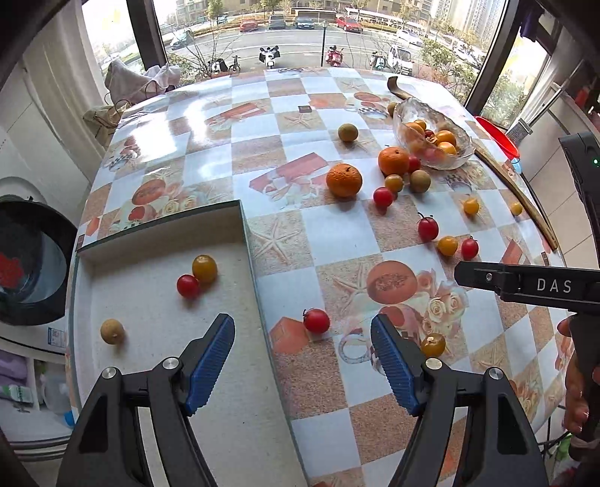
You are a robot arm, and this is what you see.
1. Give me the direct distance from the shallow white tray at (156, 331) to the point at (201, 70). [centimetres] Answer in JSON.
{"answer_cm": 261.9}
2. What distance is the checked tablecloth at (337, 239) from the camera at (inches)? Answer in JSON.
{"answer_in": 8.6}
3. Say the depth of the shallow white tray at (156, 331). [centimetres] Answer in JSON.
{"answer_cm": 17.2}
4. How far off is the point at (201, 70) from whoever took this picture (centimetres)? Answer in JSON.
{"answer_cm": 163.5}
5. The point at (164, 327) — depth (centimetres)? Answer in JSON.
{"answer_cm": 17.4}
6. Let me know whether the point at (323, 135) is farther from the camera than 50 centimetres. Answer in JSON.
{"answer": false}
